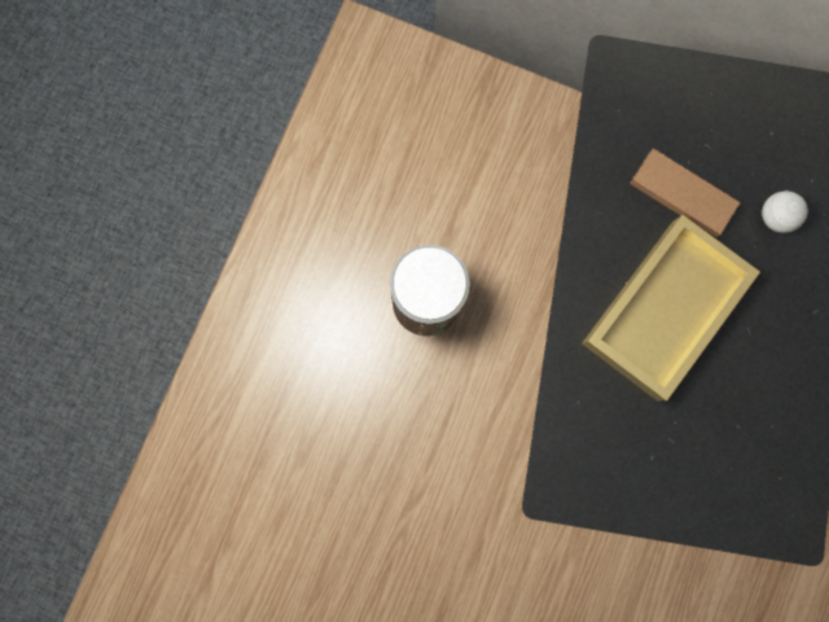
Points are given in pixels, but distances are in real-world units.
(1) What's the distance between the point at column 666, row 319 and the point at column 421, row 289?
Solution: 0.265 m
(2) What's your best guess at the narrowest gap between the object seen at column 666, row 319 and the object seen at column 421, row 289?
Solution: 0.123 m
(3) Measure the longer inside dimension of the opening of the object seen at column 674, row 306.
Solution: 0.137 m
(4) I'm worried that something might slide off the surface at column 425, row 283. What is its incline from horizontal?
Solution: 0°
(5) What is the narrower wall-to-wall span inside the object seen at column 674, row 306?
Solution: 0.074 m
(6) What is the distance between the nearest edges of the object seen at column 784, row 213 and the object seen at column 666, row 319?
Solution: 0.047 m
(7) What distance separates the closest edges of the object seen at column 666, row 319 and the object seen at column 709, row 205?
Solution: 0.010 m
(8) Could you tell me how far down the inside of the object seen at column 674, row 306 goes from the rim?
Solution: 0.020 m
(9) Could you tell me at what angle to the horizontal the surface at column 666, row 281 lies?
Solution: 0°
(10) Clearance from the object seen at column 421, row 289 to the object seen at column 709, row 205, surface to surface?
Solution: 0.203 m
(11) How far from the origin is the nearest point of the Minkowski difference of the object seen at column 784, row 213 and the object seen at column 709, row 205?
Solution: 0.022 m
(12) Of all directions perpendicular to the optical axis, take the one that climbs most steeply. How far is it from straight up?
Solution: 83°
